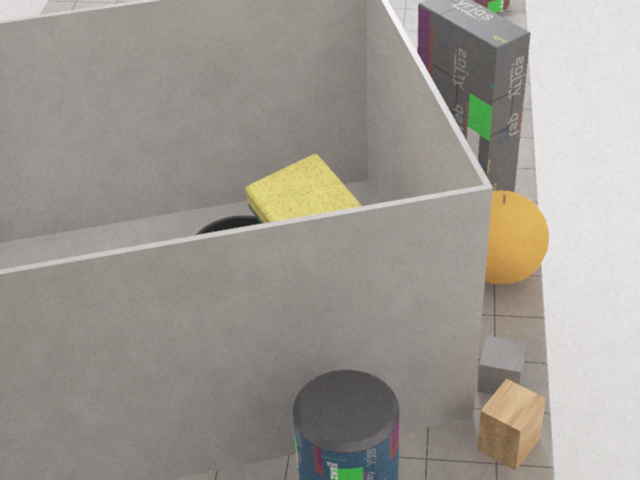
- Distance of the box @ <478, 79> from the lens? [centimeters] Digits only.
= 88.2
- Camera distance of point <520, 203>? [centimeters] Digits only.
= 88.1
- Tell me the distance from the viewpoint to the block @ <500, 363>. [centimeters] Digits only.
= 80.6
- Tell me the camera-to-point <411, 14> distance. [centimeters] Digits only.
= 125.9
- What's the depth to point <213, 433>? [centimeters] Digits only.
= 75.3
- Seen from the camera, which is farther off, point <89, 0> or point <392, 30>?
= point <89, 0>
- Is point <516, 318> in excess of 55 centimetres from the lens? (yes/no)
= yes
